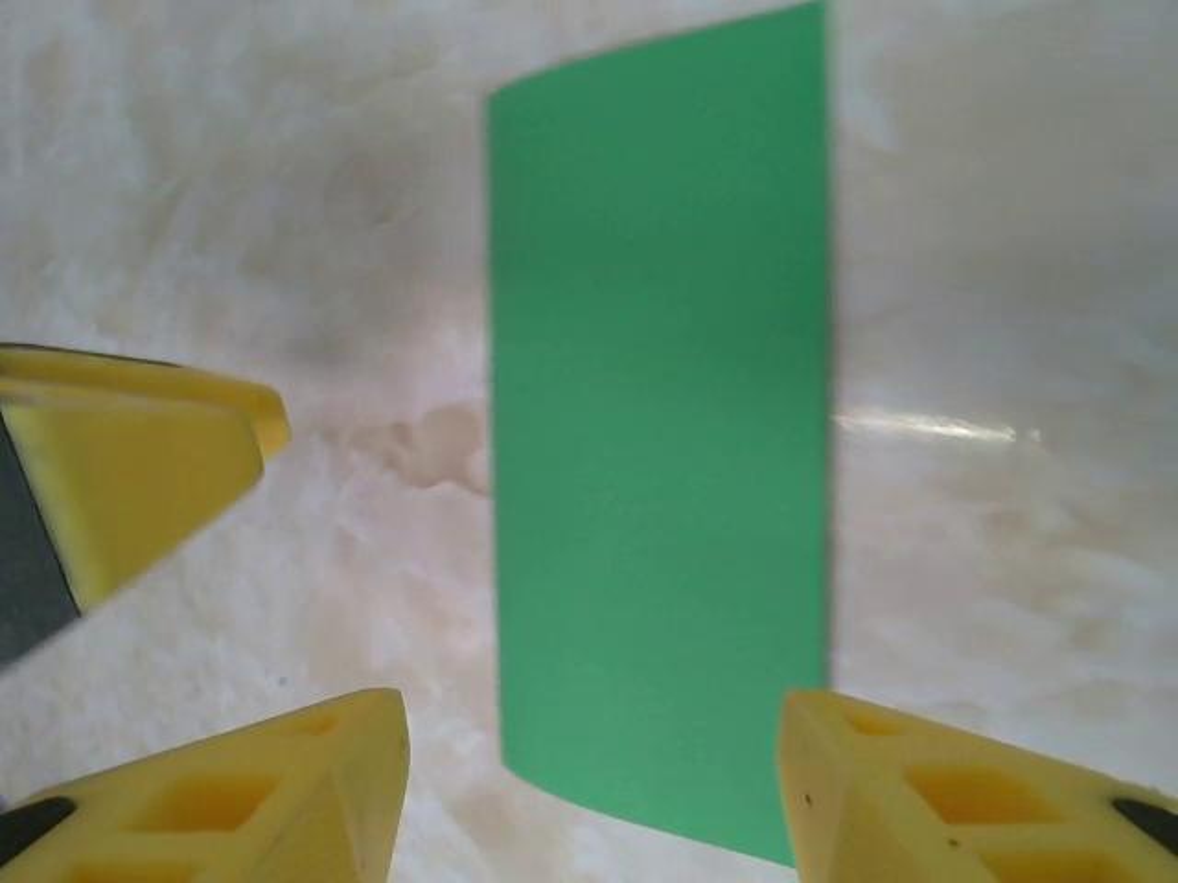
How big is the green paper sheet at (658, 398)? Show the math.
Physical size ≈ 19.7 cm
Edge pixels: (658, 43), (658, 828)
Size in the image = 828 - 43 = 785 px
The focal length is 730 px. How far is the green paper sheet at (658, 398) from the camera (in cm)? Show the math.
Distance from the camera = focal length · physical size / size in the image = 730 · 19.7 / 785 = 18.3 cm
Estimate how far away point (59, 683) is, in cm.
39.3
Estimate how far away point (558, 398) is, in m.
0.196
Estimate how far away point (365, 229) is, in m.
0.235
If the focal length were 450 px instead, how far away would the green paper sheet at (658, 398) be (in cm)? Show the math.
Distance from the camera = focal length · physical size / size in the image = 450 · 19.7 / 785 = 11.3 cm
